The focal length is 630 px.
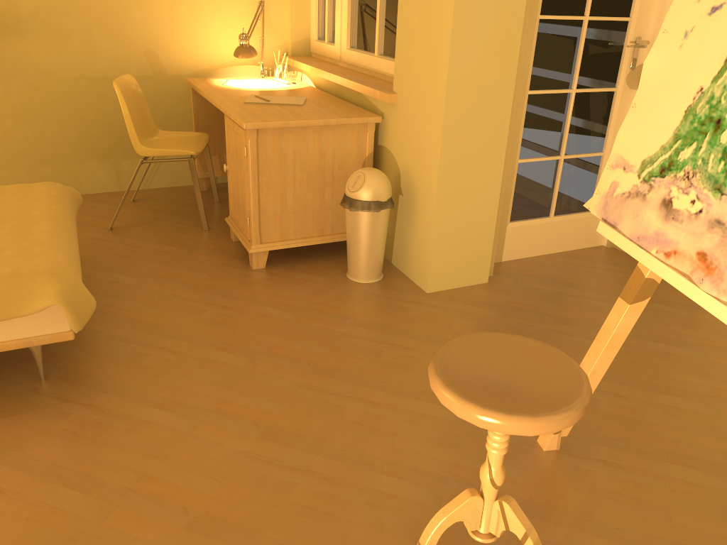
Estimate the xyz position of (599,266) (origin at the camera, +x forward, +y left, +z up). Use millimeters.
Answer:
(3300, -1237, 32)

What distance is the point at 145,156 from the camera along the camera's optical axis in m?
3.38

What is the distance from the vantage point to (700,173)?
141 centimetres

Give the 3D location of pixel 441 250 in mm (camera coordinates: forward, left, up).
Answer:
(2865, -357, 102)

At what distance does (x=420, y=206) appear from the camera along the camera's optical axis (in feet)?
9.42

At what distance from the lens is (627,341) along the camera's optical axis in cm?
260

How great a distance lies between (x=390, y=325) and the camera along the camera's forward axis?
104 inches

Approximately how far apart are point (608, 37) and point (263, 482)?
2.59 m

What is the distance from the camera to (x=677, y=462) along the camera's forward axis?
6.35 ft

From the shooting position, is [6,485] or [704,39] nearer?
[704,39]

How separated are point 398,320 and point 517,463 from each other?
92 cm

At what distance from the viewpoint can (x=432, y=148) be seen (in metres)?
2.71

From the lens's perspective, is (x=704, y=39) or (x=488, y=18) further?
(x=488, y=18)

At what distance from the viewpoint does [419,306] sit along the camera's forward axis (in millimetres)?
2803

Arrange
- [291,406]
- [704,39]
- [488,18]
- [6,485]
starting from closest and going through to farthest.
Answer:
[704,39], [6,485], [291,406], [488,18]

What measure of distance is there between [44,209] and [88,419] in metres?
0.96

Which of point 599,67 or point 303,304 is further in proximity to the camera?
point 599,67

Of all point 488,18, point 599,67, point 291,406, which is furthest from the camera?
point 599,67

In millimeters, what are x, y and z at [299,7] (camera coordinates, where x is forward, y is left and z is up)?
(4072, 416, 1715)

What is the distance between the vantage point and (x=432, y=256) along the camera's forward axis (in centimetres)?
286

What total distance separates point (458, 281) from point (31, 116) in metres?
2.71

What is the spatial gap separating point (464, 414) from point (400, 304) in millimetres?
1571

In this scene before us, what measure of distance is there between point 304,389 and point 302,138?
1.28 meters
